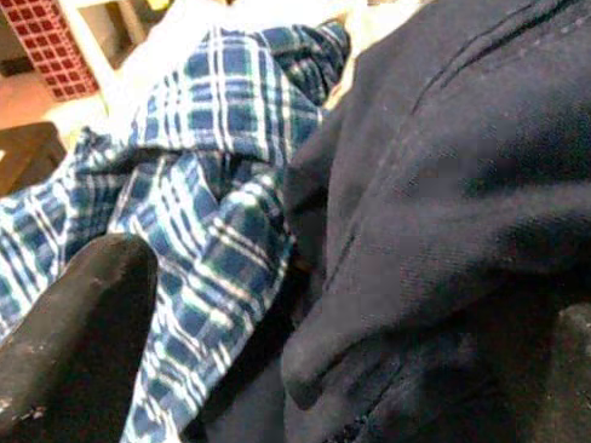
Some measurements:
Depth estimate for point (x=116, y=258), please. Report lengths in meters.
0.084
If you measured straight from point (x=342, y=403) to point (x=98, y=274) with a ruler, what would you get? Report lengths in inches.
2.2
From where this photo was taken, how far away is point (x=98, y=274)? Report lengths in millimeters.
78
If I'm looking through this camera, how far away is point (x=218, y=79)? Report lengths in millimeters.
205
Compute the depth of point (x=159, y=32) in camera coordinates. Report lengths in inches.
14.6
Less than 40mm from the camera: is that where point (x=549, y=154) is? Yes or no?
No
